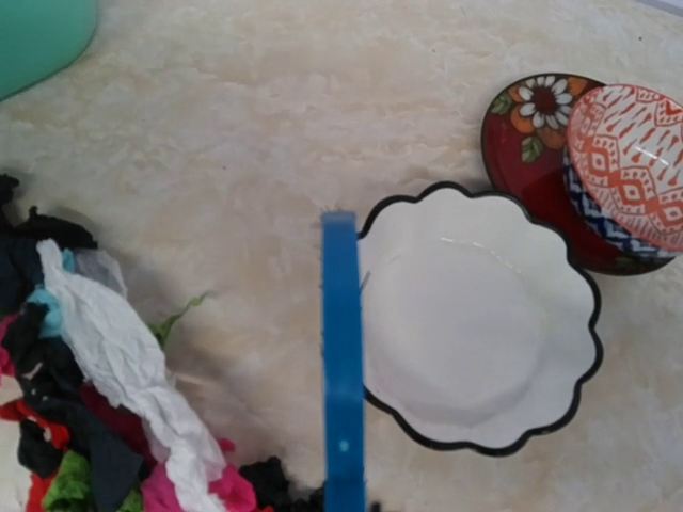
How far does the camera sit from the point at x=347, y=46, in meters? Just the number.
0.387

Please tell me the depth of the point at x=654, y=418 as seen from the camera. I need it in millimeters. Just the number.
289

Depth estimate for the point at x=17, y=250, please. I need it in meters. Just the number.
0.252

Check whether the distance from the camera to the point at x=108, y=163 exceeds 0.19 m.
Yes

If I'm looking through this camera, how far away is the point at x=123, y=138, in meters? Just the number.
0.338

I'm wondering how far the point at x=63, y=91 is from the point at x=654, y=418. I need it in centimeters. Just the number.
44.1

